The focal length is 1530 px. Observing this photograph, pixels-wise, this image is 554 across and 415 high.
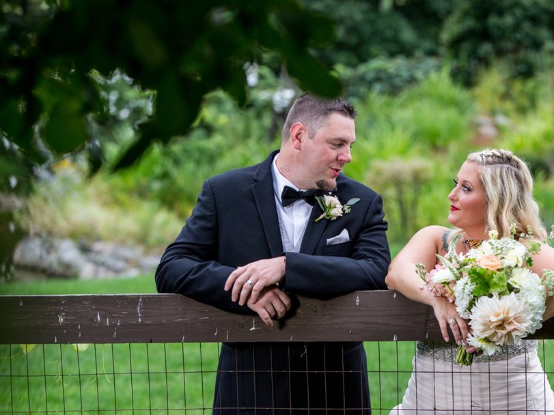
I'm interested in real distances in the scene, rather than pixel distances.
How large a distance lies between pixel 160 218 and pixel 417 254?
1559 centimetres

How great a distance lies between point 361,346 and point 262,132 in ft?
64.0

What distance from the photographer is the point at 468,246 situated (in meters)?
5.59

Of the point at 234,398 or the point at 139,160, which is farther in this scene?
the point at 234,398

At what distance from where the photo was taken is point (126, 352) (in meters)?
12.5

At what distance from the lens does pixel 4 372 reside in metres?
3.67

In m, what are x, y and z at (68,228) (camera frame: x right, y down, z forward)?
(-2.80, 0.28, 20.62)

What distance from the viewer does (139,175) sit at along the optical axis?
22485mm

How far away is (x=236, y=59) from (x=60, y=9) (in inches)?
11.0

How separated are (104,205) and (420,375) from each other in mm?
16410

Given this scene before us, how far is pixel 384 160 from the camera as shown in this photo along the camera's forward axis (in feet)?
69.0

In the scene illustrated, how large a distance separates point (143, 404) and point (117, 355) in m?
2.39

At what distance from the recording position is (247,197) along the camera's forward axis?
5.67 meters

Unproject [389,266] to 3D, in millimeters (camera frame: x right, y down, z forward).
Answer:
(388, 204, 5299)

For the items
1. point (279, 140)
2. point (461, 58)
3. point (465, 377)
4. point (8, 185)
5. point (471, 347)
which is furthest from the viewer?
point (461, 58)

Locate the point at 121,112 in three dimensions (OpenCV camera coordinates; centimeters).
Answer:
(-178, -108, 1756)

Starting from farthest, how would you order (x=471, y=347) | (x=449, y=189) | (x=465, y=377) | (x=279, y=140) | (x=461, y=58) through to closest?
(x=461, y=58), (x=279, y=140), (x=449, y=189), (x=465, y=377), (x=471, y=347)

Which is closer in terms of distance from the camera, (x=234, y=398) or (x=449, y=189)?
(x=234, y=398)

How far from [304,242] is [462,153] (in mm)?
17522

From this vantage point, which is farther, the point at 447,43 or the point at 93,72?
the point at 447,43

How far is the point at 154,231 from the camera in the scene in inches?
814

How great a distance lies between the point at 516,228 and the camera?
17.5ft

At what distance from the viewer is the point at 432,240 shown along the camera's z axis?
562cm
